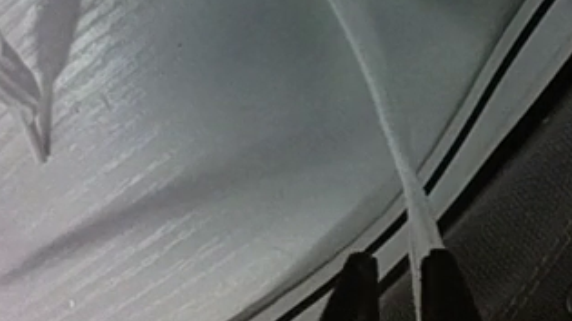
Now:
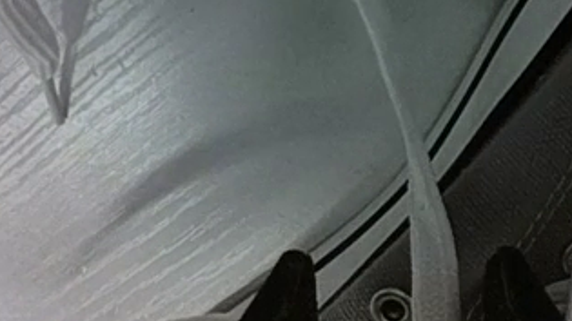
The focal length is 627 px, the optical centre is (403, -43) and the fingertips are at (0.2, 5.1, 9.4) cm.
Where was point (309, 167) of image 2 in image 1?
[302, 200]
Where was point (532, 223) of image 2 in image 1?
[537, 267]
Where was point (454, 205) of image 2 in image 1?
[457, 250]
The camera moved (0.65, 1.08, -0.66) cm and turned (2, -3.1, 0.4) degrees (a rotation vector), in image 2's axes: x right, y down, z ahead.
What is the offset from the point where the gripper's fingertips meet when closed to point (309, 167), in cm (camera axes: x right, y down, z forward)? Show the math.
In image 1: (302, 200)
Lens distortion: too large to triangulate
Depth ≈ 13.8 cm
Right of the camera ≈ -2.2 cm
Down from the camera ≈ 4.9 cm
From the fingertips = (right, down, depth) - fingertips = (-2.2, 4.9, 13.8) - (0.2, 5.1, 9.4) = (-2.4, -0.2, 4.4) cm
Would closing now pinch that exact spot? no
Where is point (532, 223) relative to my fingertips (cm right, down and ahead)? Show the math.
In image 1: (537, 267)
Lens distortion: too large to triangulate
Depth ≈ 10.5 cm
Right of the camera ≈ 2.3 cm
Down from the camera ≈ 4.8 cm
From the fingertips = (right, down, depth) - fingertips = (2.3, 4.8, 10.5) - (0.2, 5.1, 9.4) = (2.1, -0.3, 1.1) cm
Would closing now pinch that exact spot? maybe
